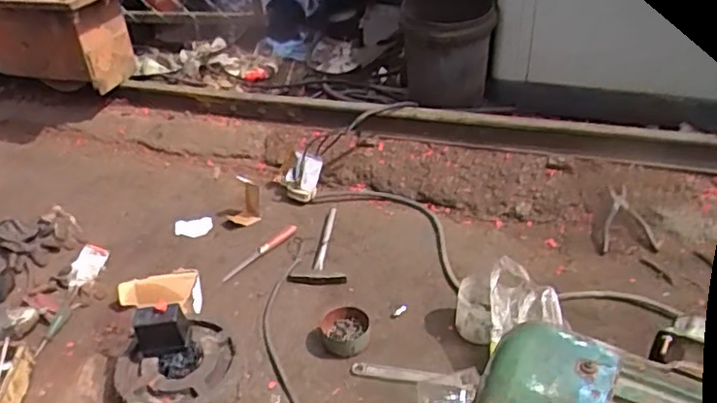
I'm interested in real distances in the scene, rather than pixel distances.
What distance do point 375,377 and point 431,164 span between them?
0.70m

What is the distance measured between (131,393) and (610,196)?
4.219ft

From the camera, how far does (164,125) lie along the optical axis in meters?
2.01

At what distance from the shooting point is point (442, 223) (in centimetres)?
166.6

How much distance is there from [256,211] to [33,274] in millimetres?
572

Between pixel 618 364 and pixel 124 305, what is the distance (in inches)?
47.64

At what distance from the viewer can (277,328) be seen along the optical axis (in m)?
1.39

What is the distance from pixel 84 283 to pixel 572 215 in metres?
1.25

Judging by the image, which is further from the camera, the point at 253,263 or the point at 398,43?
the point at 398,43

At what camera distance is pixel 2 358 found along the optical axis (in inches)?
48.49

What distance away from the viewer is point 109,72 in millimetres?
2038

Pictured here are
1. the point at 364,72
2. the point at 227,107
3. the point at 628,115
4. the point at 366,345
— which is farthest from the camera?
the point at 628,115

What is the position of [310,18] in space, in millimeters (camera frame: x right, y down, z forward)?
(-204, -779, 2612)

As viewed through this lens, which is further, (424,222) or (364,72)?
(364,72)

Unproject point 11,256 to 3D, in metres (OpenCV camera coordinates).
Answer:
(-0.878, 0.138, 1.549)

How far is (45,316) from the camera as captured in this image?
1382 millimetres

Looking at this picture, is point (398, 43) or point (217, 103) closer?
point (217, 103)

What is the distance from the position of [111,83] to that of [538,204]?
137.5 centimetres

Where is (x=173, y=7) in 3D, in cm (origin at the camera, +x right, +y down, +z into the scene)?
(-72.1, -75.9, 239.4)

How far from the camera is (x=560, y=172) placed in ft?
5.64

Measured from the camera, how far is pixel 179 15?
94.32 inches

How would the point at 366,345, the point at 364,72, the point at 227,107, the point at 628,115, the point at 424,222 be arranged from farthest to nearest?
1. the point at 628,115
2. the point at 364,72
3. the point at 227,107
4. the point at 424,222
5. the point at 366,345

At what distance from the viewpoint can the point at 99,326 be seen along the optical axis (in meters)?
1.38
